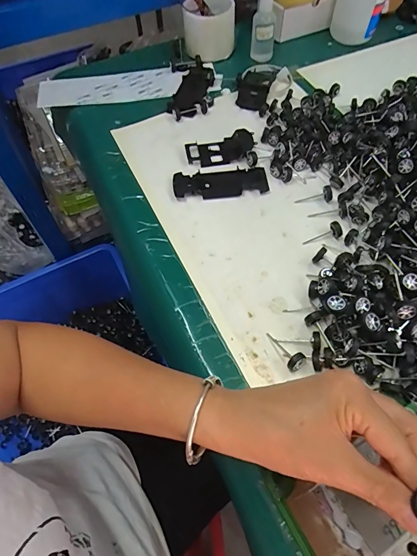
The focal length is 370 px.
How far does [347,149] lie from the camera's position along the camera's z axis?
49.2 cm

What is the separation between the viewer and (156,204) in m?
0.472

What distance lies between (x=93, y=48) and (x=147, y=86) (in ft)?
1.359

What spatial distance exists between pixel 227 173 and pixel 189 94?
18.7 cm

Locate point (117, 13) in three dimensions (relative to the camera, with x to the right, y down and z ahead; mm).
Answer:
(-164, -477, 657)

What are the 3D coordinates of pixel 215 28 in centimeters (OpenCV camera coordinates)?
(1.2, -41.1, 60.2)

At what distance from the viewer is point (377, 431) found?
0.214m

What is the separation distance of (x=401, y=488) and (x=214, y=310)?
23.3 cm

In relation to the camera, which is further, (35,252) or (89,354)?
(35,252)

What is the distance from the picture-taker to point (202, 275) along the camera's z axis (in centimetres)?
42.2

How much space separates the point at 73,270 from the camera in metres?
1.008

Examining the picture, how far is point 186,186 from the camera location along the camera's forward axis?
19.32 inches

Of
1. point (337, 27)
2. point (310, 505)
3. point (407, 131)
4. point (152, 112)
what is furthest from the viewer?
point (337, 27)

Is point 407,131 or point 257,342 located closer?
point 257,342

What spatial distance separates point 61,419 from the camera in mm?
303

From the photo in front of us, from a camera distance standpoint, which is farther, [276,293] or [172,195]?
[172,195]

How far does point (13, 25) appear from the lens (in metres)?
0.585

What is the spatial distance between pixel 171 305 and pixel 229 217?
143mm

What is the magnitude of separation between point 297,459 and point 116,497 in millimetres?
267

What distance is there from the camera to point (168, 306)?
410 mm

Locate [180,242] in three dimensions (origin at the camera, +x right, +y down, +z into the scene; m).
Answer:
(-0.034, -0.044, 0.445)

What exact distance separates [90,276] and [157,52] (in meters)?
0.623

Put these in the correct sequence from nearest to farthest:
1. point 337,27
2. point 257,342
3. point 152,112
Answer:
point 257,342 < point 152,112 < point 337,27
